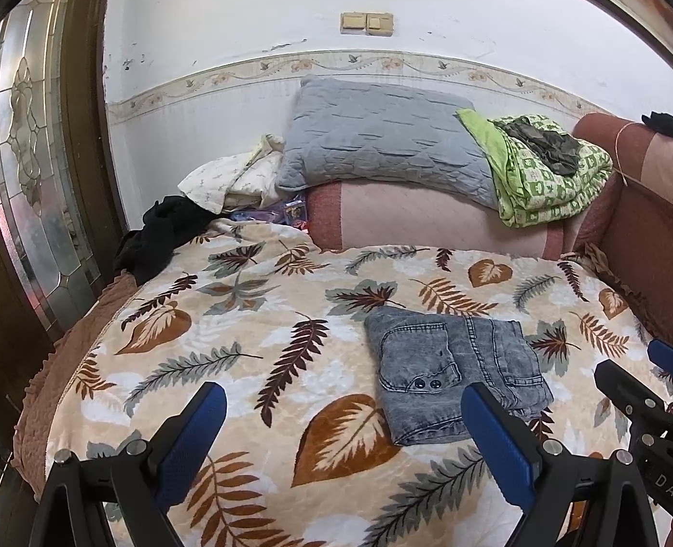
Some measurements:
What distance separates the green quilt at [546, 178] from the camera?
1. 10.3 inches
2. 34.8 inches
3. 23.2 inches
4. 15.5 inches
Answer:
3.
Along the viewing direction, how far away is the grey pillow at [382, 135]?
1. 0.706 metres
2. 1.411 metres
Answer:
1.
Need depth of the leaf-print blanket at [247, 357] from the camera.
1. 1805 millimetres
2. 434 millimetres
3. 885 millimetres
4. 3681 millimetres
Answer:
2.
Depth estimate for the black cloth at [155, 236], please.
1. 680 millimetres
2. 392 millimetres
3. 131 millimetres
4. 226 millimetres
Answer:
1.
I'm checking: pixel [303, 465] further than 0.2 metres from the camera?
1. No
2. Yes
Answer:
2.
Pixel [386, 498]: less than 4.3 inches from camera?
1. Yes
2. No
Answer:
2.
